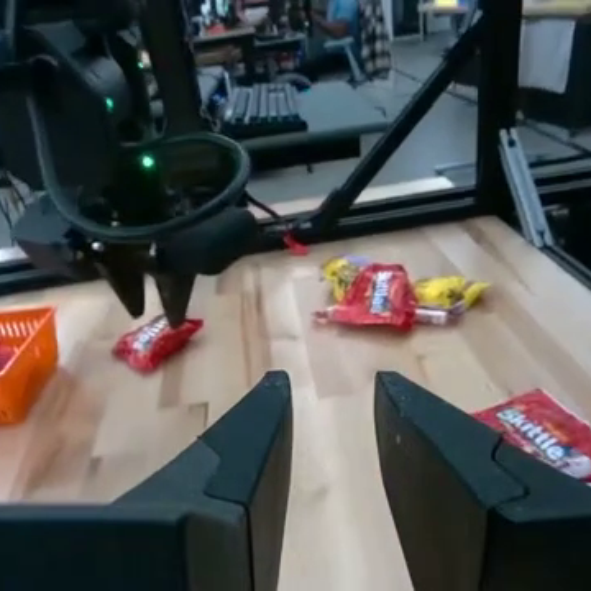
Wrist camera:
<question>Pulling the red packet located at (537,426) to centre it in the picture: is the trailing edge its left or right side?</question>
<answer>Right</answer>
<question>To approach the red packet located at (537,426) from its side facing away from the gripper, should you come in from the left or right, in the camera's view?</question>
<answer>Right</answer>
